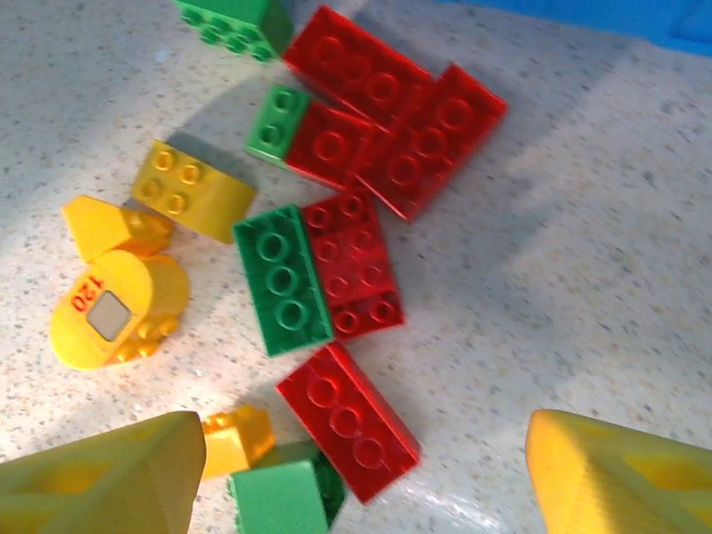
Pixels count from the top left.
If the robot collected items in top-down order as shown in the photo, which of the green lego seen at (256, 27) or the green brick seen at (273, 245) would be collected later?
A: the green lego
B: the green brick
B
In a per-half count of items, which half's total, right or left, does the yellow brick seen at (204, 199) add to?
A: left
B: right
A
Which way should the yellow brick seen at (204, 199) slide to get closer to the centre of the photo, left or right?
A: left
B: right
B
